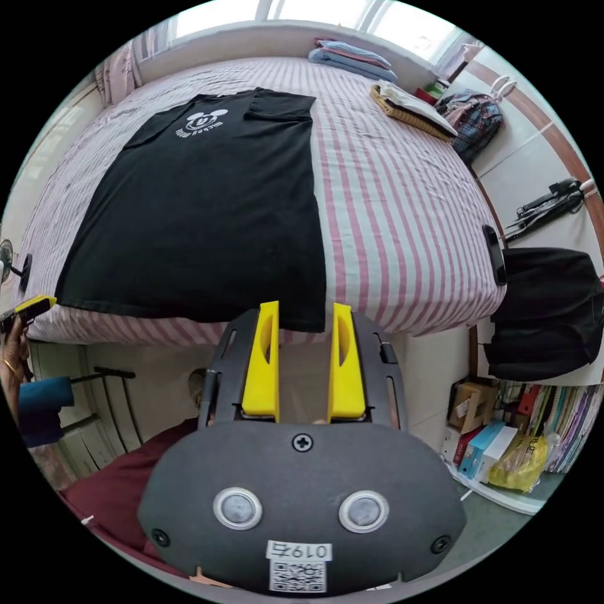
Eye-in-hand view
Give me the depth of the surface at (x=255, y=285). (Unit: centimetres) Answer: about 26.1 centimetres
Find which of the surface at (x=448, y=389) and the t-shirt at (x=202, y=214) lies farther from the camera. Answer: the surface at (x=448, y=389)
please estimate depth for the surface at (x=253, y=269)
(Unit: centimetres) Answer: about 26.3 centimetres
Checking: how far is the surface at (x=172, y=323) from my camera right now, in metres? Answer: about 0.270 metres
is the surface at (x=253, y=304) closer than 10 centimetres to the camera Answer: nope
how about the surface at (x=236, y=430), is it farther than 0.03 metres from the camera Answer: yep
